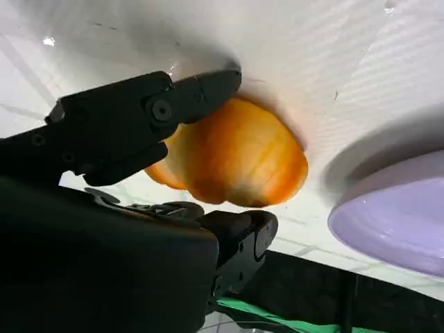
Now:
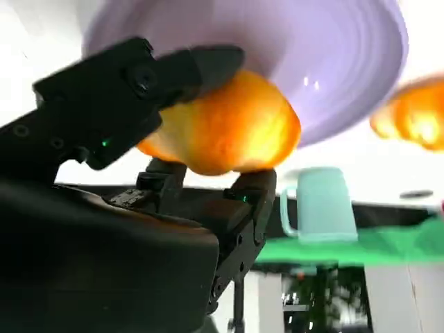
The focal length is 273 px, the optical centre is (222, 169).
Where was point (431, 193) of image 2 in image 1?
out of view
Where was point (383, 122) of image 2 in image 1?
out of view
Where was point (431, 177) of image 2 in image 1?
out of view
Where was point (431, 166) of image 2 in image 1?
out of view
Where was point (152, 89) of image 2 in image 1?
on the gripper
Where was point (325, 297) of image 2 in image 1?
out of view
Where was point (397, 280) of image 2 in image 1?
out of view
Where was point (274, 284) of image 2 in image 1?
out of view
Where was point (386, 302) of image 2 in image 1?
out of view
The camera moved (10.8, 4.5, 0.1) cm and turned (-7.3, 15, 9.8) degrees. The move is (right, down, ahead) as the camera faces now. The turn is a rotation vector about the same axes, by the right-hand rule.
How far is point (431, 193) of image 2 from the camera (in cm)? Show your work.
Same point in image 1: out of view, so can't triangulate
Depth ~ 47.9 cm
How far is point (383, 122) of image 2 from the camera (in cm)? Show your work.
Same point in image 1: out of view, so can't triangulate
Depth ~ 22.1 cm
